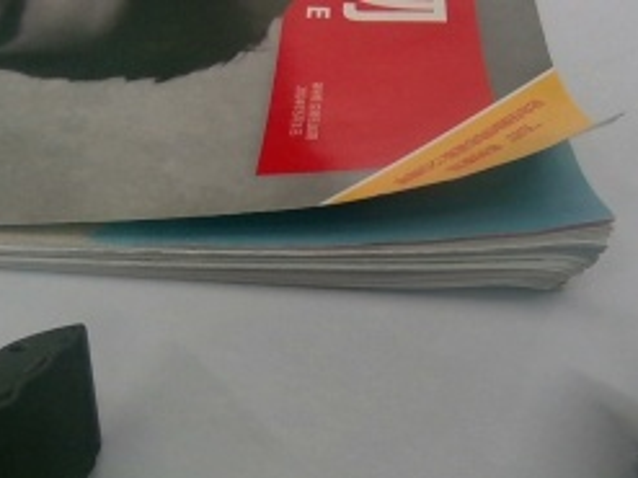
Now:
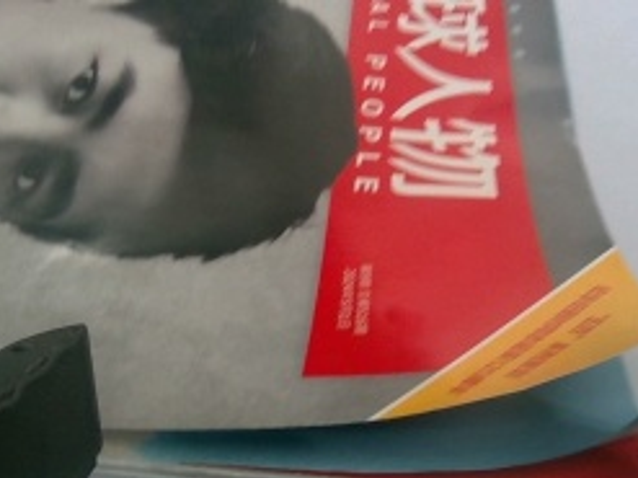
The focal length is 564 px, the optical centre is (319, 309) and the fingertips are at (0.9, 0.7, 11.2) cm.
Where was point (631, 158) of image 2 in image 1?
out of view
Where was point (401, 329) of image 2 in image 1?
[350, 135]
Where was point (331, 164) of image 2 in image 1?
out of view
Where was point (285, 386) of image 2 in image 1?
[240, 182]
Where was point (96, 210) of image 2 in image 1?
[44, 39]
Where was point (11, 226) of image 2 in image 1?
out of view
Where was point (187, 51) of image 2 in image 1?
out of view
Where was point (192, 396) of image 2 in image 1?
[149, 193]
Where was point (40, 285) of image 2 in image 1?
out of view
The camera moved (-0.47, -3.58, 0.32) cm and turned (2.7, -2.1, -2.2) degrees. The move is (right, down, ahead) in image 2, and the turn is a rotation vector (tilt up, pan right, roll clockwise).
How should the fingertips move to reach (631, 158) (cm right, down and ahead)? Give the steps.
In image 1: out of view, so can't triangulate
Depth by eye: about 15.4 cm
Right of the camera = (x - centre x) * depth / focal length = (631 - 319) * 15.4 / 564 = 8.5 cm
Down from the camera = (y - centre y) * depth / focal length = (158 - 309) * 15.4 / 564 = -4.1 cm
From the fingertips = (right, down, depth) - fingertips = (8.5, -4.1, 15.4) - (0.9, 0.7, 11.2) = (7.6, -4.8, 4.2) cm
Between the fingers? no
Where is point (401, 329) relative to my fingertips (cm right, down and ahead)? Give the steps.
In image 1: (350, 135)
Lens distortion: small
Corrected for the turn = (350, 135) rotated by (-2.7, 2.1, 2.2) degrees = (376, 165)
Disparity in y = 165 - 329 = -164 px
Pixels from centre = 165 - 309 = -144 px
Depth = (focal length * move down - pixels from centre * move ahead) / disparity = (564 * (-3.58) - (-144) * 0.32) / (-164) = (-2019.12 - (-46.08)) / (-164) = -1973.04 / (-164) = 12.0 cm
Right of the camera = (x - centre x) * depth / focal length = (401 - 319) * 12.0 / 564 = 1.7 cm
Down from the camera = (y - centre y) * depth / focal length = (329 - 309) * 12.0 / 564 = 0.4 cm
From the fingertips = (right, down, depth) - fingertips = (1.7, 0.4, 12.0) - (0.9, 0.7, 11.2) = (0.8, -0.3, 0.8) cm
Between the fingers? maybe
